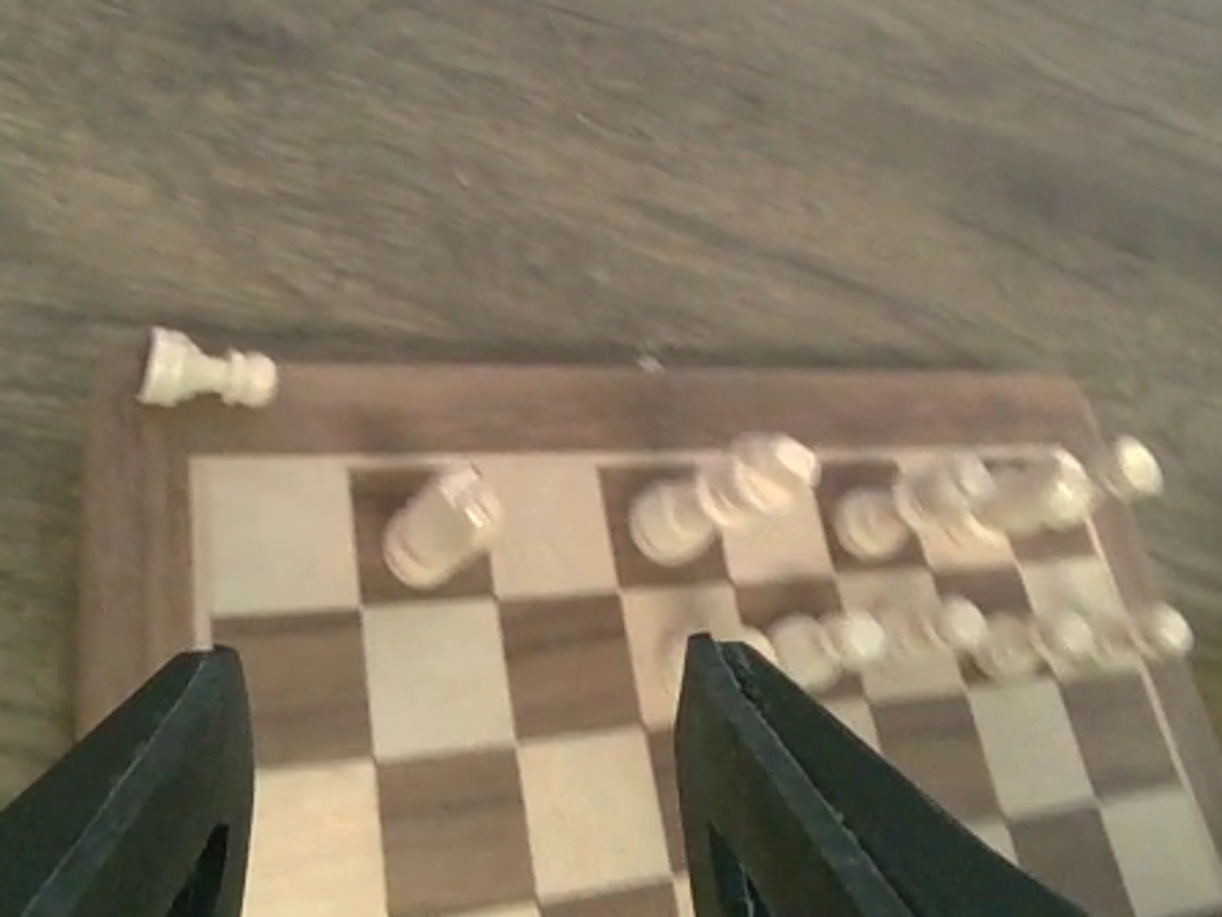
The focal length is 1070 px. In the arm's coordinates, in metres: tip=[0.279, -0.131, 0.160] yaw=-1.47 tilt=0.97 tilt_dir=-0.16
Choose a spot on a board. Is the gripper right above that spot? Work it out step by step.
Board: pixel (465, 762)
Where the gripper would land: (216, 809)
Error right in the image ≈ 0.046 m
Error up in the image ≈ 0.008 m
Image right, in the arm's axes = (cos(yaw), sin(yaw)) = (cos(-1.47), sin(-1.47)) = (0.101, -0.995)
Image up, in the arm's axes = (-sin(yaw), cos(yaw)) = (0.995, 0.101)
Move = error right × image right + error up × image up = 0.046 × (0.101, -0.995) + 0.008 × (0.995, 0.101) = (0.013, -0.045) m
Target = tip + move = (0.279, -0.131) + (0.013, -0.045) = (0.292, -0.176) m
Length of the move = √(0.013² + (-0.045)²) = 0.047 m
Lined up (within 0.02 m)? 0.047 ≥ 0.02, so no
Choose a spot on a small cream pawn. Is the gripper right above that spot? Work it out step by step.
Small cream pawn: pixel (181, 372)
Where the gripper would land: (216, 809)
Error right in the image ≈ -0.020 m
Error up in the image ≈ 0.083 m
Image right, in the arm's axes = (cos(yaw), sin(yaw)) = (cos(-1.47), sin(-1.47)) = (0.101, -0.995)
Image up, in the arm's axes = (-sin(yaw), cos(yaw)) = (0.995, 0.101)
Move = error right × image right + error up × image up = -0.020 × (0.101, -0.995) + 0.083 × (0.995, 0.101) = (0.081, 0.028) m
Target = tip + move = (0.279, -0.131) + (0.081, 0.028) = (0.360, -0.103) m
Length of the move = √(0.081² + 0.028²) = 0.086 m
Lined up (within 0.02 m)? 0.086 ≥ 0.02, so no
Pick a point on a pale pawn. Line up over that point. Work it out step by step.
Pale pawn: pixel (454, 522)
Where the gripper would land: (216, 809)
Error right in the image ≈ 0.032 m
Error up in the image ≈ 0.047 m
Image right, in the arm's axes = (cos(yaw), sin(yaw)) = (cos(-1.47), sin(-1.47)) = (0.101, -0.995)
Image up, in the arm's axes = (-sin(yaw), cos(yaw)) = (0.995, 0.101)
Move = error right × image right + error up × image up = 0.032 × (0.101, -0.995) + 0.047 × (0.995, 0.101) = (0.050, -0.027) m
Target = tip + move = (0.279, -0.131) + (0.050, -0.027) = (0.329, -0.158) m
Length of the move = √(0.050² + (-0.027)²) = 0.057 m
Already lined up (within 0.02 m)? 0.057 ≥ 0.02, so no
